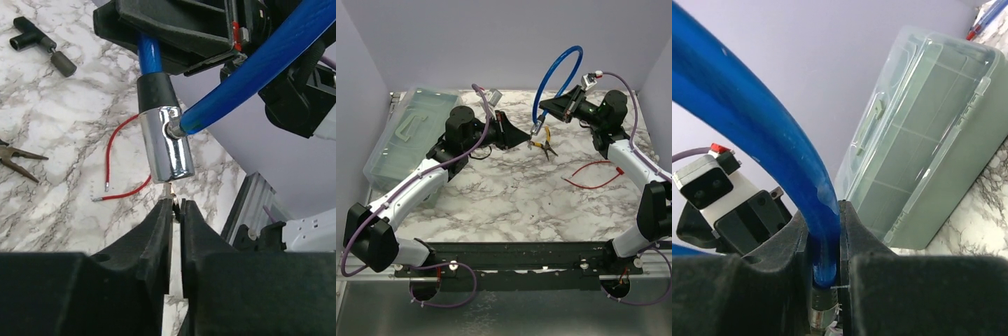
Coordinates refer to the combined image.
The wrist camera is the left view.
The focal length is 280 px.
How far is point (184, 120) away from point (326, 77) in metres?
0.234

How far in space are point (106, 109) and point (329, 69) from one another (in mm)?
413

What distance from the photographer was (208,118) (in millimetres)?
120

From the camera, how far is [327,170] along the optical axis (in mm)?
690

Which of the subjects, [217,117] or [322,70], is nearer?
[217,117]

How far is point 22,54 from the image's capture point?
512 millimetres

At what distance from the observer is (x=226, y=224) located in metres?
0.629

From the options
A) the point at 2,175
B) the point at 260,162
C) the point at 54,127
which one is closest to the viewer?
the point at 2,175

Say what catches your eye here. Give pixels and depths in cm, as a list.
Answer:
- thin key (172, 199): 14.4 cm
- lock (165, 143): 14.2 cm

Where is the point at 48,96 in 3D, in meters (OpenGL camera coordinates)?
(-0.211, 0.126, -0.503)

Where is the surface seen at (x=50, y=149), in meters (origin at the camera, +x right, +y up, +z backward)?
(-0.190, 0.030, -0.459)

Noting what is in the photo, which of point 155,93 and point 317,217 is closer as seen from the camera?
point 155,93

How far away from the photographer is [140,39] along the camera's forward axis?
0.519 feet

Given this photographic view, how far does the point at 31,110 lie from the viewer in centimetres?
47.2

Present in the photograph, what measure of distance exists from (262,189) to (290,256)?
801 mm

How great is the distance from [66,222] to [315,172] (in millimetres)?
626

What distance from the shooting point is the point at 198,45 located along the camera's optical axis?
0.174 m

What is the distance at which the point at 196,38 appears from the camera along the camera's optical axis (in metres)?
0.167
